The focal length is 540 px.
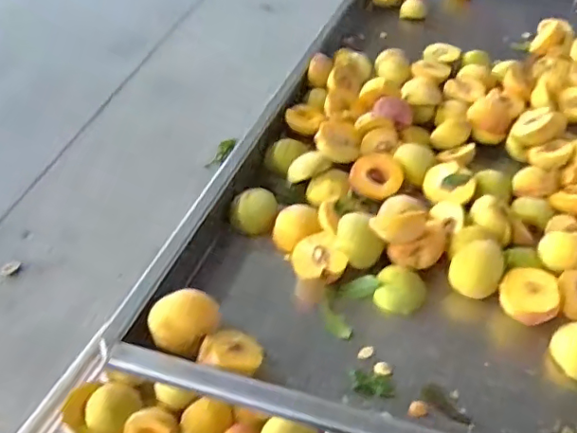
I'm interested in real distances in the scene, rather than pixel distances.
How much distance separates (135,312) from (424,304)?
12.51 inches

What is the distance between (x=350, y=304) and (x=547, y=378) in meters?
0.23

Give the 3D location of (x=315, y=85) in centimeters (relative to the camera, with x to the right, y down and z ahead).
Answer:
(4.8, -22.6, 91.8)

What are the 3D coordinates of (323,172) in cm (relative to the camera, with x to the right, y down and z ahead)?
(5.3, -6.3, 77.2)

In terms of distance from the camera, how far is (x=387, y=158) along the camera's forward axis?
0.75 m

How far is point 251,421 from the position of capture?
71.9 cm

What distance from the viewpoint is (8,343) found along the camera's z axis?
1.15 metres

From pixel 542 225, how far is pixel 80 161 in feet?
3.74

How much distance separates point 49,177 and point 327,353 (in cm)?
110.9

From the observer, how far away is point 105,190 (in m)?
1.30

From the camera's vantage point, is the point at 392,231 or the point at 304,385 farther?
the point at 392,231

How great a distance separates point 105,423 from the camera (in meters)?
0.76

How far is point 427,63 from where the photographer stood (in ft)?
3.02

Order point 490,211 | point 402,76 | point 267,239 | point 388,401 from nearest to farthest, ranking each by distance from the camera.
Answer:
1. point 388,401
2. point 490,211
3. point 267,239
4. point 402,76

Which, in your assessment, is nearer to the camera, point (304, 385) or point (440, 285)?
point (304, 385)

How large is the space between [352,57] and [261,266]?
0.44 meters

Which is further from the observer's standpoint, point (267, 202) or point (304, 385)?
point (267, 202)

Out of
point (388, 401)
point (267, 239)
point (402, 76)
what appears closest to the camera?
point (388, 401)

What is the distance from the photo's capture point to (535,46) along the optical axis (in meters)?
0.96

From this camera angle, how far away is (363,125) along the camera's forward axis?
2.578 ft

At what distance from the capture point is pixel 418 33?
1.26m

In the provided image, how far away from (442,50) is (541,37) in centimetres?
21.2

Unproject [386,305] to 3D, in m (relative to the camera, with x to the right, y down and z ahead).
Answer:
(0.113, 0.101, 0.612)
